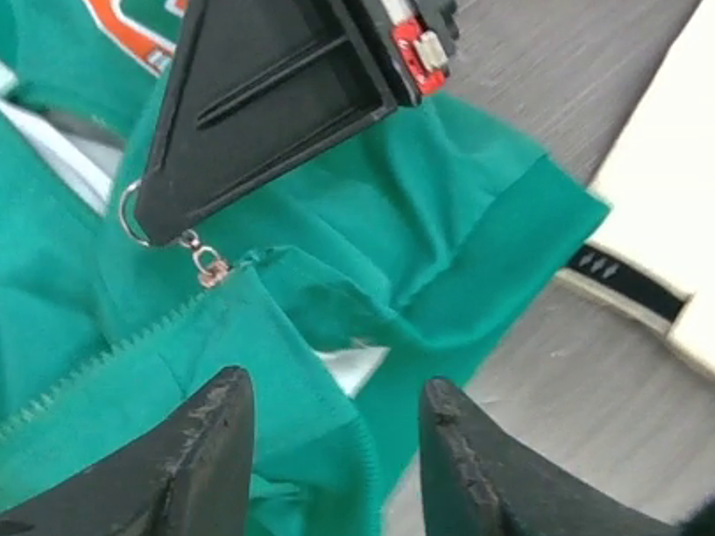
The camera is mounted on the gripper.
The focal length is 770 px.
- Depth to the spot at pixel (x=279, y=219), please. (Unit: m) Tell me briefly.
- Roughly 0.302 m.
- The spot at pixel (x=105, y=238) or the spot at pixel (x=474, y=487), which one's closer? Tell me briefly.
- Closer: the spot at pixel (x=474, y=487)
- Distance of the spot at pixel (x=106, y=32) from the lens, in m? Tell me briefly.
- Looks like 0.352 m.
